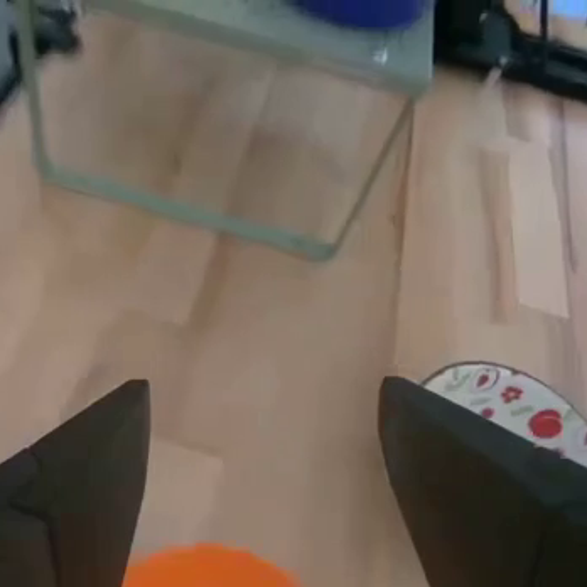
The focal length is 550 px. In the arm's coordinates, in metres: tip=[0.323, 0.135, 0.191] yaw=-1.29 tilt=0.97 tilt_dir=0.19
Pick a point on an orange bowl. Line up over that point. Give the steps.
Orange bowl: pixel (215, 579)
Spot straight below the gripper: (192, 559)
Gap right in the picture ~ 0.012 m
Gap up in the picture ~ -0.006 m
Picture right, in the arm's axes = (cos(yaw), sin(yaw)) = (cos(-1.29), sin(-1.29)) = (0.277, -0.961)
Picture up, in the arm's axes = (-sin(yaw), cos(yaw)) = (0.961, 0.277)
Move = gap right * picture right + gap up * picture up = 0.012 * (0.277, -0.961) + (-0.006) * (0.961, 0.277) = (-0.002, -0.013) m
Goal = tip + move = (0.323, 0.135) + (-0.002, -0.013) = (0.321, 0.122) m
Length of the move = sqrt((-0.002)**2 + (-0.013)**2) = 0.013 m
Lined up before the move (within 0.02 m)? 0.013 < 0.02, so yes
